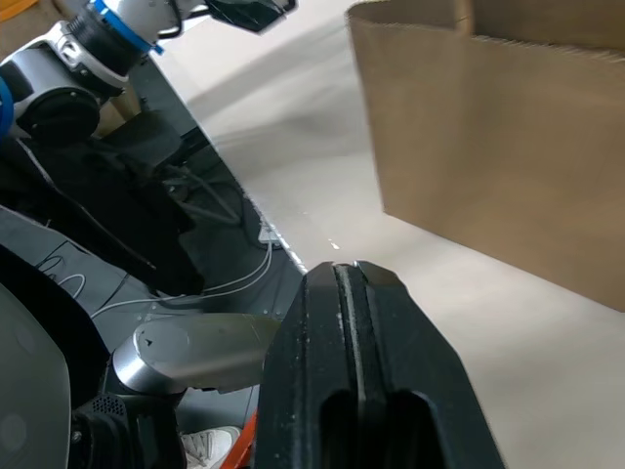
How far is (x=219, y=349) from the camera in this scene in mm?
440

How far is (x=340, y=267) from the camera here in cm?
8.1

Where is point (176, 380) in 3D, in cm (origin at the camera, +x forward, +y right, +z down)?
(38.5, -13.2, 14.6)

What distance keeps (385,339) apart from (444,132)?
0.481 ft

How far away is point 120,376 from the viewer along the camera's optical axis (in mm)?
365

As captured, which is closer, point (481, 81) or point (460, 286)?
point (481, 81)

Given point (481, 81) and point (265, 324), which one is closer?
point (481, 81)

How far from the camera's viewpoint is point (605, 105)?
0.414 ft

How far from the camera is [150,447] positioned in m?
0.32

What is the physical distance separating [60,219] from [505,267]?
0.96 m

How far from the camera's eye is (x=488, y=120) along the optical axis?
160 mm

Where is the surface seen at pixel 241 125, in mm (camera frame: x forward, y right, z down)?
(407, -69, -117)

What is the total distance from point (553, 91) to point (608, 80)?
16 mm

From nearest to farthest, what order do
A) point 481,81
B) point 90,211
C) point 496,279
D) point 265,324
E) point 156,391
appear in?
point 481,81, point 496,279, point 156,391, point 265,324, point 90,211

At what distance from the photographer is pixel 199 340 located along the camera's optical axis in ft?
1.40

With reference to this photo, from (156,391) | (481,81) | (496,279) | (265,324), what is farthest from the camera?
(265,324)

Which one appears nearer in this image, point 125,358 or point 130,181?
point 125,358

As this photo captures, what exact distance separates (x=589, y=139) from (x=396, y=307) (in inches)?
4.72

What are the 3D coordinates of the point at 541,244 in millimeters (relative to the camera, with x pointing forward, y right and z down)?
(195, 120, 5)

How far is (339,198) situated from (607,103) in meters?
0.19

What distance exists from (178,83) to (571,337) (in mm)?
521

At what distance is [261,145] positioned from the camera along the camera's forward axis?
0.38 metres

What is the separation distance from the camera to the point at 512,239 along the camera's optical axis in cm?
20.7
